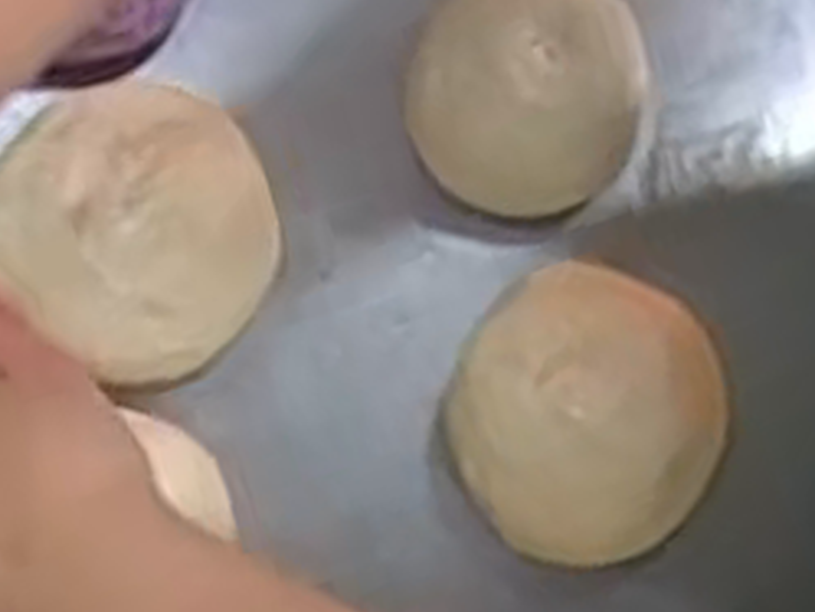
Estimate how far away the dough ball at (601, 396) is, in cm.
54.0
